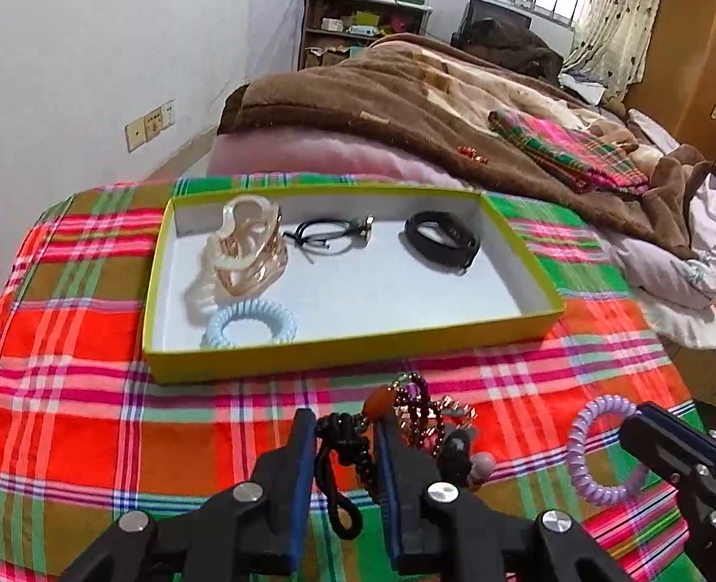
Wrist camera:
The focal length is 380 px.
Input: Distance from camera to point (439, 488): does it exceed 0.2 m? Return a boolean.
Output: false
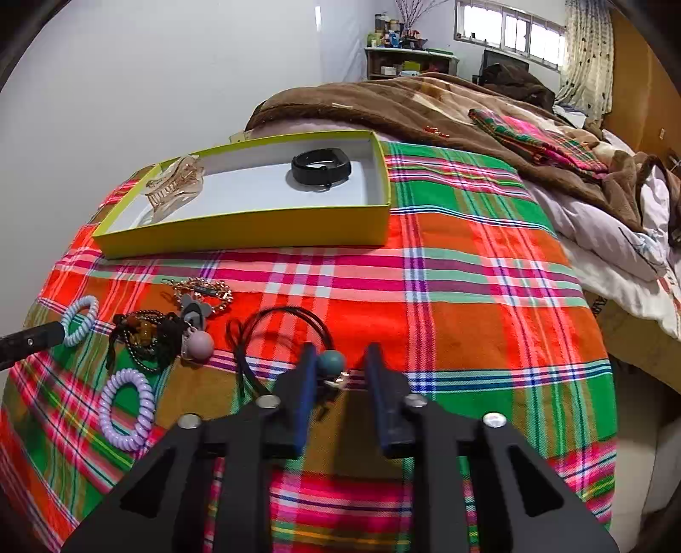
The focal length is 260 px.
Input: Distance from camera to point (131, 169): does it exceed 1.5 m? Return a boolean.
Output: false
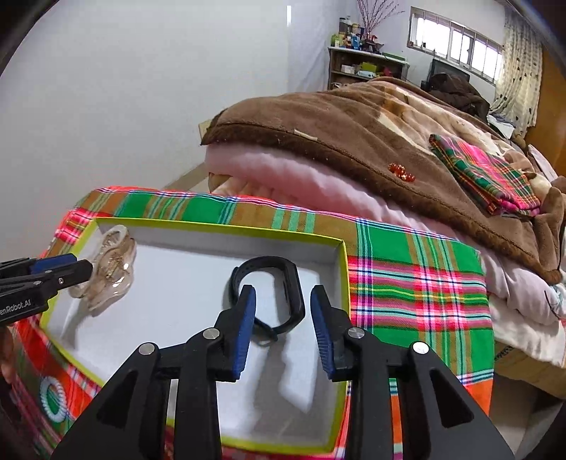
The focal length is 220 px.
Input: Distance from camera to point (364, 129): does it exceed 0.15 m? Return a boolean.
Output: true
